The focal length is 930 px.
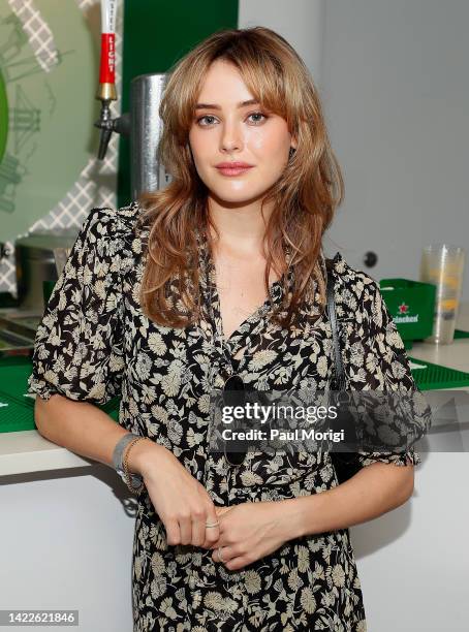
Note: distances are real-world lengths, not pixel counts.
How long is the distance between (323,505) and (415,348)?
37.5 inches

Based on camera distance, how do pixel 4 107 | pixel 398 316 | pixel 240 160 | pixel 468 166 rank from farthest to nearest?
1. pixel 468 166
2. pixel 4 107
3. pixel 398 316
4. pixel 240 160

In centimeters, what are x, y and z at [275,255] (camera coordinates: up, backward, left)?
(9, -140, -6)

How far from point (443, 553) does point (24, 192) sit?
1.67 metres

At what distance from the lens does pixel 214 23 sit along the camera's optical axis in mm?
2916

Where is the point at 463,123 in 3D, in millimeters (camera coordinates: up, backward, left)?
(842, -4070, -1001)

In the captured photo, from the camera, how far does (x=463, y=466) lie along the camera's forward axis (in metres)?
1.81

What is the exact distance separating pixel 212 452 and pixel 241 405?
0.26ft

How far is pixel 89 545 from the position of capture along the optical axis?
1506 millimetres

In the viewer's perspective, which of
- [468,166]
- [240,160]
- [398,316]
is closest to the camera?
[240,160]

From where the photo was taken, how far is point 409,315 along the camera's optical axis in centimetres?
215

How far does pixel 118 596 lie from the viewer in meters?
1.55

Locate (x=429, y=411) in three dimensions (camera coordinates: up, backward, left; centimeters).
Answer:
(-15, -149, -31)

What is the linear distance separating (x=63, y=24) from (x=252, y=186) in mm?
1730

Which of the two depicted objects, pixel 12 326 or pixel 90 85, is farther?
pixel 90 85

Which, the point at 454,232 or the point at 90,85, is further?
the point at 454,232

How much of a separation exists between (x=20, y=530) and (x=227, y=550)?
1.20 feet

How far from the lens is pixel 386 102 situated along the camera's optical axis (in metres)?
3.84

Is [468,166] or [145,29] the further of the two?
[468,166]

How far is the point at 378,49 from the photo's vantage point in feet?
12.3

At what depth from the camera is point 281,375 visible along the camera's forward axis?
4.26 feet

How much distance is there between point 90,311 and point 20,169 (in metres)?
1.63

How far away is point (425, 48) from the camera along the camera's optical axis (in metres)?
3.88
